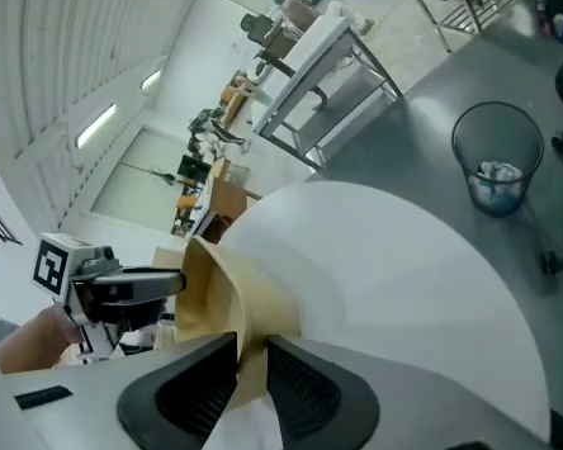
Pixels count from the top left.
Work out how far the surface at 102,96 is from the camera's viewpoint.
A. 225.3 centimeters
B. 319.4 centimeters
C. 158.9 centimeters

A

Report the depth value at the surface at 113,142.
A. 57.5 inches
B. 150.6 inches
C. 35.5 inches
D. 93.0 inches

B

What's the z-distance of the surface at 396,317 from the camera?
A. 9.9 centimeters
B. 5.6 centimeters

A

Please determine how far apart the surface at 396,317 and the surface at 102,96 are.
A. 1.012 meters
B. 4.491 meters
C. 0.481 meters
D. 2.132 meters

B

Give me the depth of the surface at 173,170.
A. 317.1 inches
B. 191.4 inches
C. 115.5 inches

B

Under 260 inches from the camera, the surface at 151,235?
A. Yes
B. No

A

